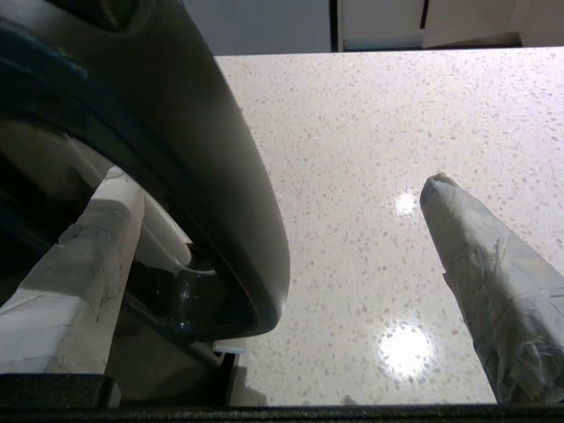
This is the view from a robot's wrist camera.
[INFO] Euclidean distance point (360, 359) to point (336, 187) (cm): 13.2
[INFO] front-most of point (360, 359), point (222, 26): point (360, 359)
[INFO] range point (539, 64) to point (463, 392) (cm): 30.0
